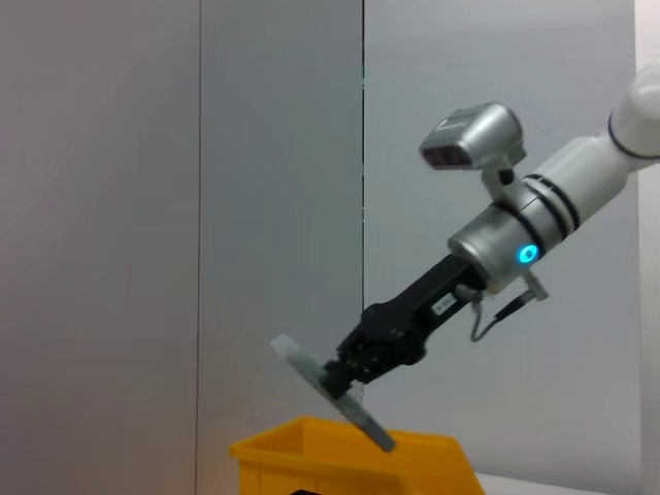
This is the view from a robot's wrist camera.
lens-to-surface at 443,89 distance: 97.2 cm
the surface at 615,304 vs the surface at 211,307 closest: The surface at 211,307
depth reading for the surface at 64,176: 51.6 cm
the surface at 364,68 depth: 102.7 cm
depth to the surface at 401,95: 100.1 cm
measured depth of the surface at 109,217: 55.8 cm
